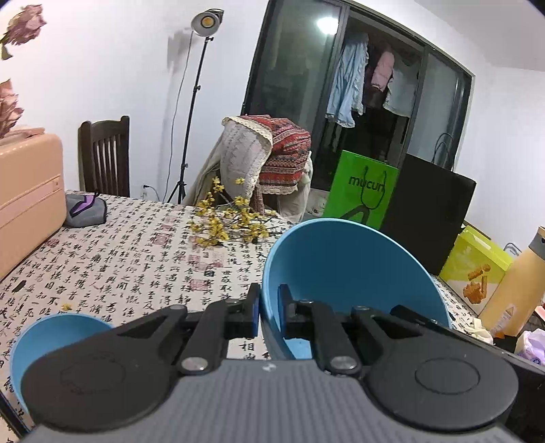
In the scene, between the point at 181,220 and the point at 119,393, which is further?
the point at 181,220

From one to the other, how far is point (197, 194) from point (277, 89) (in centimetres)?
121.0

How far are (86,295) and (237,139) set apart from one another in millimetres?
1002

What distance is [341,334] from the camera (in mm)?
76

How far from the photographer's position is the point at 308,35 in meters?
1.731

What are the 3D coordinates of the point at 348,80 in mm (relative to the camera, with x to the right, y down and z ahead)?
(862, -1599, 2374)

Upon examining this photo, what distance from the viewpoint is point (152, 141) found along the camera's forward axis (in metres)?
1.608

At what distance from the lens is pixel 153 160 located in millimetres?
1716

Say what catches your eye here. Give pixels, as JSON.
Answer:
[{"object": "yellow flower sprig", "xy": [228, 222]}]

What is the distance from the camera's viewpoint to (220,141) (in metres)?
1.251

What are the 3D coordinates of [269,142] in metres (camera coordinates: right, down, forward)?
(-0.005, -0.386, 1.124)

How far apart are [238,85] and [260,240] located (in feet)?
5.154

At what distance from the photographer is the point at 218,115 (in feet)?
5.807

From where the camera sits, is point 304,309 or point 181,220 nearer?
point 304,309

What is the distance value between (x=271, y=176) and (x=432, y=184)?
0.762 metres

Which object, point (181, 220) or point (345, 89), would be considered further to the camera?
point (345, 89)

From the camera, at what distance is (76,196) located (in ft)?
1.949

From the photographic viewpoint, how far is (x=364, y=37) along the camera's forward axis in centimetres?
211.6
